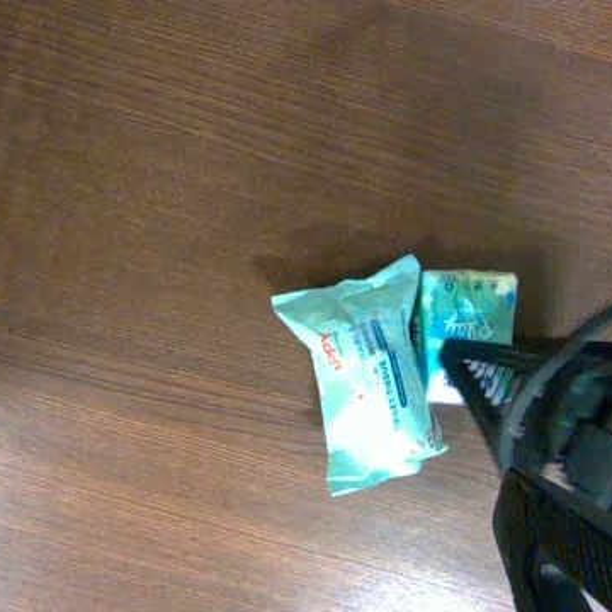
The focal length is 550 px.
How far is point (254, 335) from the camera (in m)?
0.34
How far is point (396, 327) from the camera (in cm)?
31.1
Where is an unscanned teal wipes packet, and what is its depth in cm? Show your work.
Location: (349, 320)
Edges: (344, 281), (403, 474)
Span in the image = √((403 - 344)² + (474 - 281)²) = 202 px
Actual span ≈ 11.8 cm
Distance = focal length × actual span / span in the image = 550 × 11.8 / 202 = 32.1 cm
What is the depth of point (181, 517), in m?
0.36
